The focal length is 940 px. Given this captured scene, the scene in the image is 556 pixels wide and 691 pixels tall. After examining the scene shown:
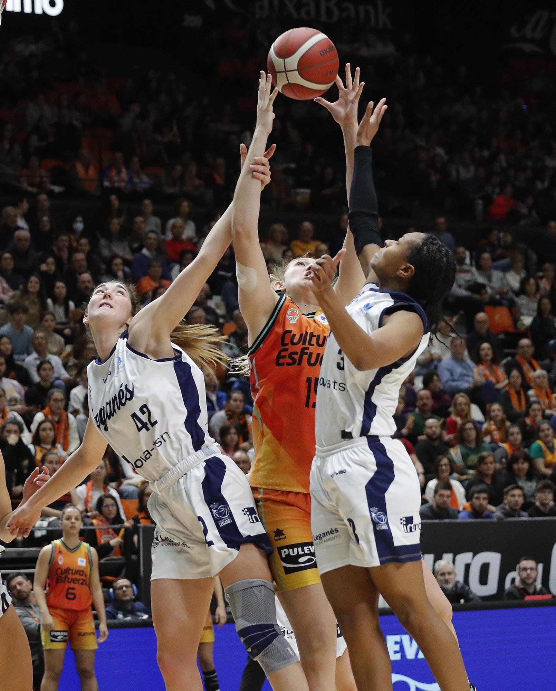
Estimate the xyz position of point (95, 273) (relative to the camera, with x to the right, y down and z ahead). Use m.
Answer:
(-2.71, -1.07, 13.96)

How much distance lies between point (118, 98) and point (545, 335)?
30.6ft

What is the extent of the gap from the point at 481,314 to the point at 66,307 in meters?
6.46

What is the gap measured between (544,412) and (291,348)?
10095mm

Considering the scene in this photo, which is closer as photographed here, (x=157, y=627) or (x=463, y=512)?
(x=157, y=627)

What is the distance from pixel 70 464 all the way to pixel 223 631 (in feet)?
13.8

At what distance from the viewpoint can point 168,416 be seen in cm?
417

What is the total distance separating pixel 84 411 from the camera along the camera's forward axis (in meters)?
11.3

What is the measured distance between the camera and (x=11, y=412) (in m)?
10.6

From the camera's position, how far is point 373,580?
11.9 ft

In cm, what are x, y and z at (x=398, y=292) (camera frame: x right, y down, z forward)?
(50, -22, 387)

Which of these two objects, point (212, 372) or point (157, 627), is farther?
point (212, 372)

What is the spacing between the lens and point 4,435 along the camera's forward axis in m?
10.1

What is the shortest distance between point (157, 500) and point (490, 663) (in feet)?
17.6

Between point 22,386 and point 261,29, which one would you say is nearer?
point 22,386

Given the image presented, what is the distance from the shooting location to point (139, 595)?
887cm

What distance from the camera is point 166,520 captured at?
13.7 feet

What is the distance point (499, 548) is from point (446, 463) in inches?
61.6

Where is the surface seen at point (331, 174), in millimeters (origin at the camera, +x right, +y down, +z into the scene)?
(1046, -3364, 18578)

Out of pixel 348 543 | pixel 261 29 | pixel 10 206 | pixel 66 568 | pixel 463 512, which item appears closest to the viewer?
pixel 348 543

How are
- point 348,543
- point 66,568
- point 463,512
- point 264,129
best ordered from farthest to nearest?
point 463,512 > point 66,568 > point 264,129 > point 348,543

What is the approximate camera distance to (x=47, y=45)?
60.8 ft

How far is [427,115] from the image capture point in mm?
21453
